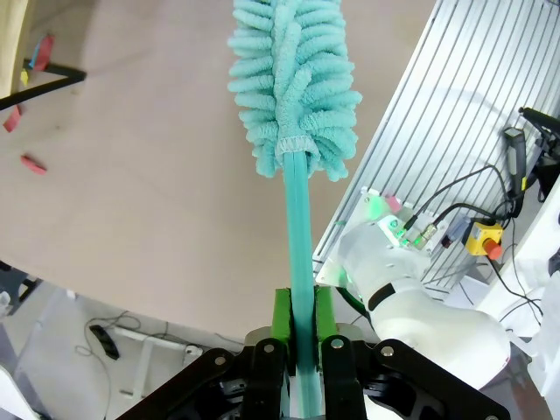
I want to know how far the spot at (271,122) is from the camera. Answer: 13.3 centimetres
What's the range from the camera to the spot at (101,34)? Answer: 30.8 centimetres
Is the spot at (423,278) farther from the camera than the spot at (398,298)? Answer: yep
